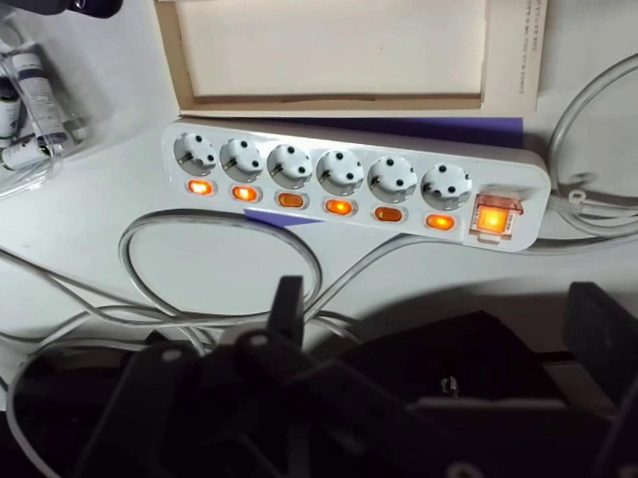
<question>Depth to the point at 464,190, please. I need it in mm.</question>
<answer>~383 millimetres</answer>
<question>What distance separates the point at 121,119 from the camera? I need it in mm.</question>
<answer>~470 millimetres</answer>
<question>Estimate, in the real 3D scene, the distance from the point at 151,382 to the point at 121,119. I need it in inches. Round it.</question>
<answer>~17 inches</answer>
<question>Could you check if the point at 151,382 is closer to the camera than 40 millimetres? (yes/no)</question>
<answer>no</answer>
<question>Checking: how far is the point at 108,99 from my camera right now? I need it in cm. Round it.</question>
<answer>~46 centimetres</answer>
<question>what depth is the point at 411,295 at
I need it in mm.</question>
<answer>~474 millimetres</answer>
